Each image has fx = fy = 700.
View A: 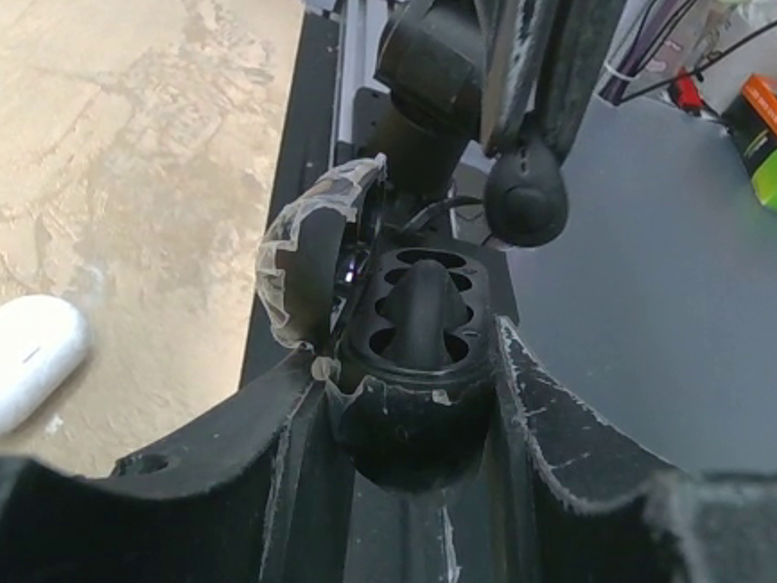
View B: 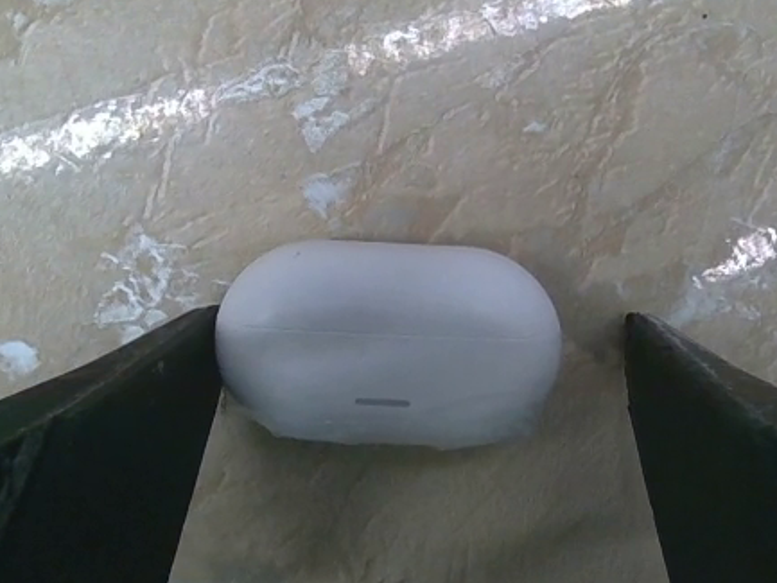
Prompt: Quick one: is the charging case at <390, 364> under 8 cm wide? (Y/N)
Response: Y.

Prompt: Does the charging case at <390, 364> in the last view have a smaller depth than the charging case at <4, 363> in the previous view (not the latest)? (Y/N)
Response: Y.

